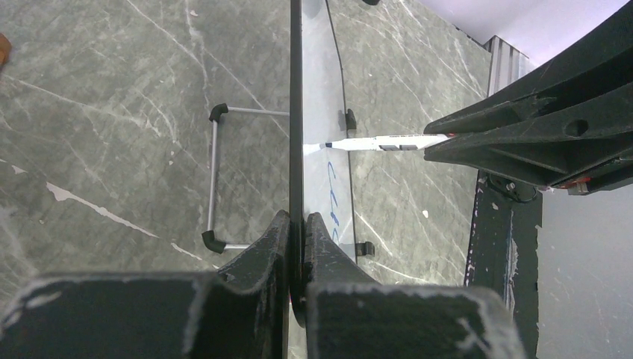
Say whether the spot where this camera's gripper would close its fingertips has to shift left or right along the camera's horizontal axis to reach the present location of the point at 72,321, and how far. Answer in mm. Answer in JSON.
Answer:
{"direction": "left", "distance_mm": 18}

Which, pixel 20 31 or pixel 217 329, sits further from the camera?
pixel 20 31

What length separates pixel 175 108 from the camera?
0.34 metres

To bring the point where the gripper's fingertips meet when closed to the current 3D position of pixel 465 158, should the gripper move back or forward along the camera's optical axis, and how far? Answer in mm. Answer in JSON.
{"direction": "forward", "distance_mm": 55}

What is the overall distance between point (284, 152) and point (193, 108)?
10.9cm

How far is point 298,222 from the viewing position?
128mm

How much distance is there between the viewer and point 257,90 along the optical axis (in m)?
0.39

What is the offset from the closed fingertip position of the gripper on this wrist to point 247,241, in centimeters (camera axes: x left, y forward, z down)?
(6.0, 16.5, 4.1)

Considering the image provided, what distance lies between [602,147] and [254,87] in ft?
1.08

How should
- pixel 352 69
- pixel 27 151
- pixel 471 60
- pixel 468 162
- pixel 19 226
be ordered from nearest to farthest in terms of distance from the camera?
pixel 468 162
pixel 19 226
pixel 27 151
pixel 352 69
pixel 471 60

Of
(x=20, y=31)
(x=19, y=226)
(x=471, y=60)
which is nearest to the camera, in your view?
(x=19, y=226)

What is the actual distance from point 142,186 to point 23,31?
0.20m

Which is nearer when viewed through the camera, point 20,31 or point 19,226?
point 19,226

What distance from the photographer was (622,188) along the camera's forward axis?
618 mm

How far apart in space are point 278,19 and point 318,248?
1.423 ft

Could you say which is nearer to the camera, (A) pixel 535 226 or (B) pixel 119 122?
(B) pixel 119 122

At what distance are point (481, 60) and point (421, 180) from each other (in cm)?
34.6

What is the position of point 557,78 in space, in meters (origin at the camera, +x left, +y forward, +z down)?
(-0.125, 0.165, -0.054)

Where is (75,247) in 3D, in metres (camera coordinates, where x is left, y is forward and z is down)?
(0.196, 0.260, 0.054)

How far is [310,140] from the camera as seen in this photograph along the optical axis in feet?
0.54

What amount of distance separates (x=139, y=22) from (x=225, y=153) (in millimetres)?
187

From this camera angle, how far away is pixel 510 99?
0.586 feet

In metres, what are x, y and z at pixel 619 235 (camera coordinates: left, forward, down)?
(-0.527, 0.552, 0.094)

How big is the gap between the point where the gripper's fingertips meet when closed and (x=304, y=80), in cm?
7.1

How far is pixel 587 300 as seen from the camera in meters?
0.46

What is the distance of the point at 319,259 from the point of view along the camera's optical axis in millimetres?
91

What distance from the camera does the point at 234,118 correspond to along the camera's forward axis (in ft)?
1.19
